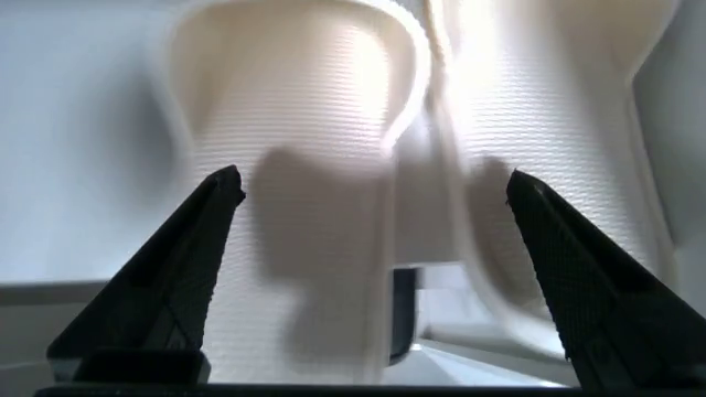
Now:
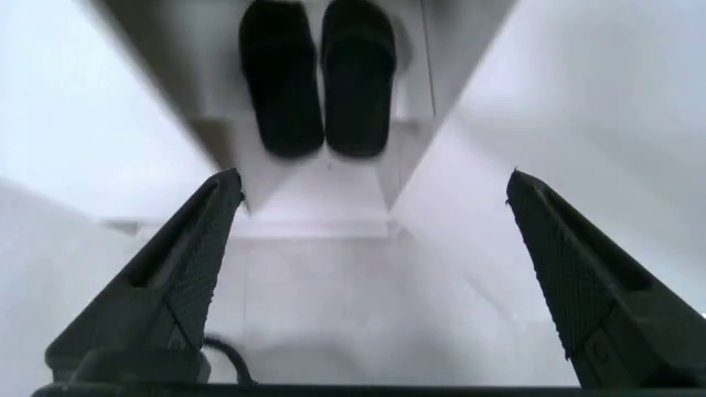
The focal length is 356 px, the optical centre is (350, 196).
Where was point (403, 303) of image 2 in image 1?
out of view
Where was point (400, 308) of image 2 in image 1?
out of view
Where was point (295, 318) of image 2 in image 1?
out of view
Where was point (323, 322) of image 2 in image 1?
out of view
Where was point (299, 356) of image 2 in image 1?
out of view
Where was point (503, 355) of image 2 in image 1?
out of view
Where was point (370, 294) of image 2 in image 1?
out of view
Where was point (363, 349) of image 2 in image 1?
out of view
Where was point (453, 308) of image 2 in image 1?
out of view
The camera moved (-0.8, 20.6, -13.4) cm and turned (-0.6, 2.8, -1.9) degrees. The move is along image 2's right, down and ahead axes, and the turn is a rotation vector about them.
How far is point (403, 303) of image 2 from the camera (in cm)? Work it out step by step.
Match in image 1: out of view, so can't triangulate
Depth ≈ 84.6 cm
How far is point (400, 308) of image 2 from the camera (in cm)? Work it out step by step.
Match in image 1: out of view, so can't triangulate
Depth ≈ 84.1 cm
